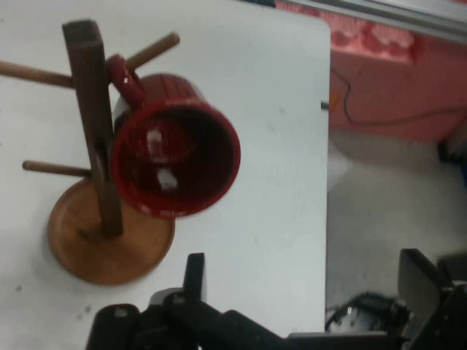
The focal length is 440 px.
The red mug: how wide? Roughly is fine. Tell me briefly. The red mug: about 9 cm.
